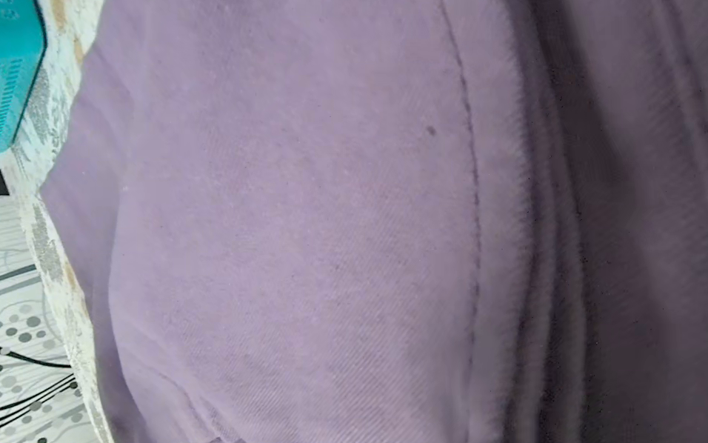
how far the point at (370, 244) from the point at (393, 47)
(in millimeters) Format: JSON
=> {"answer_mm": 39}
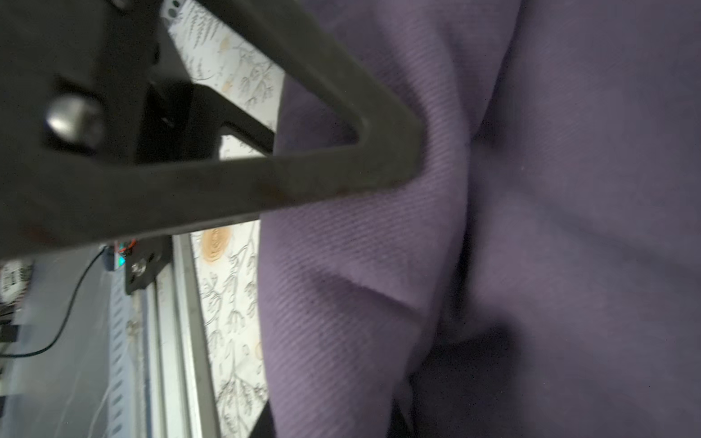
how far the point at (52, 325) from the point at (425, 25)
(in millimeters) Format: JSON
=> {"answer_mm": 590}
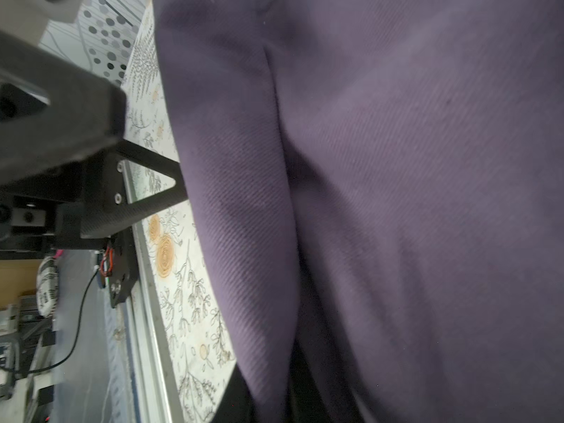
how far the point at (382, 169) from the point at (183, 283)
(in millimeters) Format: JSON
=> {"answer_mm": 179}
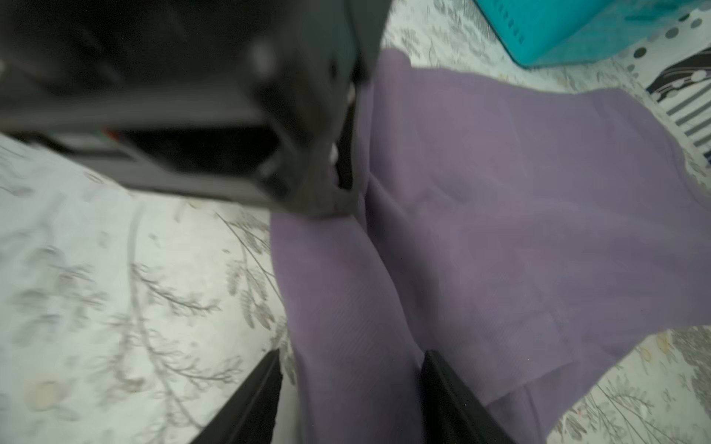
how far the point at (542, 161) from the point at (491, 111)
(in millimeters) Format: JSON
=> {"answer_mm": 57}
